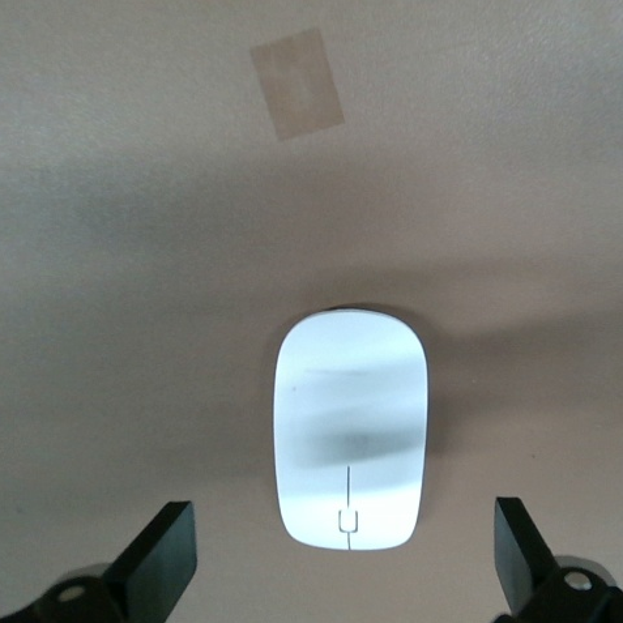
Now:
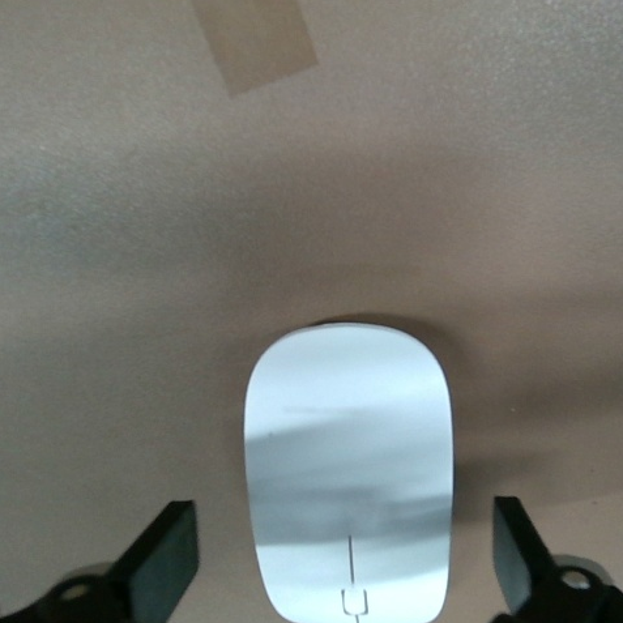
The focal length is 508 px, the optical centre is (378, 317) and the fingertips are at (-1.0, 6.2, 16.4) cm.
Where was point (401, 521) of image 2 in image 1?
[388, 455]
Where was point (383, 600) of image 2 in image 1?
[370, 519]
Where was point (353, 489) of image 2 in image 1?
[354, 428]
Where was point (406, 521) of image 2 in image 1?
[392, 455]
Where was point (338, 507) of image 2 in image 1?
[342, 443]
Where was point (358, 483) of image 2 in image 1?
[358, 424]
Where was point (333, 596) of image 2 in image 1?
[332, 516]
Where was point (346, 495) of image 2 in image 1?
[349, 433]
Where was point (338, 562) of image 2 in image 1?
[338, 488]
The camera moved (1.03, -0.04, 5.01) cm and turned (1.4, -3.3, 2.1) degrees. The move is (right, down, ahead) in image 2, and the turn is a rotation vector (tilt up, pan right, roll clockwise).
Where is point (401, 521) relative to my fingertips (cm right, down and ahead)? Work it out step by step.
Same point in image 1: (388, 455)
Lens distortion: small
Without the rotation = (388, 455) rotated by (-1.4, 3.3, -2.1) degrees = (423, 468)
Parallax in y = 468 - 521 = -53 px
Pixels from centre = 468 - 317 = 151 px
Depth = (focal length * move down - pixels from centre * move ahead) / parallax = (508 * (-0.04) - 151 * 5.01) / (-53) = (-20.32 - 756.51) / (-53) = -776.83 / (-53) = 14.7 cm
Right of the camera = (x - centre x) * depth / focal length = (401 - 378) * 14.7 / 508 = 0.7 cm
Down from the camera = (y - centre y) * depth / focal length = (521 - 317) * 14.7 / 508 = 5.9 cm
Offset = (right, down, depth) - fingertips = (0.7, 5.9, 14.7) - (-1.0, 6.2, 16.4) = (1.7, -0.3, -1.7) cm
Would the fingertips close on that exact spot? yes
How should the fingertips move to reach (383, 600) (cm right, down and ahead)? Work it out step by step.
Same point in image 1: (370, 519)
Lens distortion: small
Without the rotation = (370, 519) rotated by (-1.4, 3.3, -2.1) degrees = (407, 533)
Parallax in y = 533 - 600 = -67 px
Pixels from centre = 533 - 317 = 216 px
Depth = (focal length * move down - pixels from centre * move ahead) / parallax = (508 * (-0.04) - 216 * 5.01) / (-67) = (-20.32 - 1082.16) / (-67) = -1102.48 / (-67) = 16.5 cm
Right of the camera = (x - centre x) * depth / focal length = (383 - 378) * 16.5 / 508 = 0.2 cm
Down from the camera = (y - centre y) * depth / focal length = (600 - 317) * 16.5 / 508 = 9.2 cm
Offset = (right, down, depth) - fingertips = (0.2, 9.2, 16.5) - (-1.0, 6.2, 16.4) = (1.2, 3.0, 0.1) cm
Would the fingertips close on that exact spot? no
